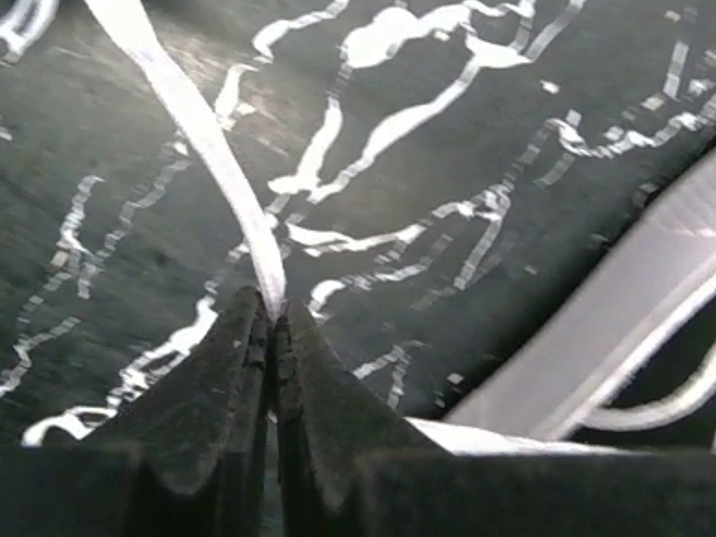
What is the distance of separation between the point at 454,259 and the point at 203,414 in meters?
0.186

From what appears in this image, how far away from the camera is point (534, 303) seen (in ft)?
0.963

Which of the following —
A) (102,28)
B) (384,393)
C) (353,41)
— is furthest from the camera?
(384,393)

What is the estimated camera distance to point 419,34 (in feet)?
0.693

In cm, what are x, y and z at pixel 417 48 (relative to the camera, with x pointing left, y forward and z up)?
(-1.6, 21.4, 5.9)

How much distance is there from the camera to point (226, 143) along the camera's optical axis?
0.700 feet

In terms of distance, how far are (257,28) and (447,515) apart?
7.08 inches

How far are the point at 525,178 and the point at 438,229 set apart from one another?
0.103ft

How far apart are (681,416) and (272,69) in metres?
0.171

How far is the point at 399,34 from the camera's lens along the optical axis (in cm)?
20.9

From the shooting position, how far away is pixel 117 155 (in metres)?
0.206

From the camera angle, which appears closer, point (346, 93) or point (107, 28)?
point (107, 28)

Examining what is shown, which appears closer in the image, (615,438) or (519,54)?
(519,54)

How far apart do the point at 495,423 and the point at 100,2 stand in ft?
0.652

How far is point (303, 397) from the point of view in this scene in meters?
0.095

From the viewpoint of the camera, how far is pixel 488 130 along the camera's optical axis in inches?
9.40

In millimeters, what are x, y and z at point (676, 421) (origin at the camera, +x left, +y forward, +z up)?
(-102, 271, -49)

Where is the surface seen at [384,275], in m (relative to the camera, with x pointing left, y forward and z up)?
(-0.008, 0.262, -0.002)

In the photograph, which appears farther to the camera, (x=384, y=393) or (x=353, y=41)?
(x=384, y=393)

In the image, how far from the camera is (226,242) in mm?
235

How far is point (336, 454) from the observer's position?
0.078 metres

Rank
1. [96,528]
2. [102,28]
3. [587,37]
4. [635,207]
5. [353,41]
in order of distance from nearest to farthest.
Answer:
[96,528] → [102,28] → [353,41] → [587,37] → [635,207]

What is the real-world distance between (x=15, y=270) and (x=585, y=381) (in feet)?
0.611
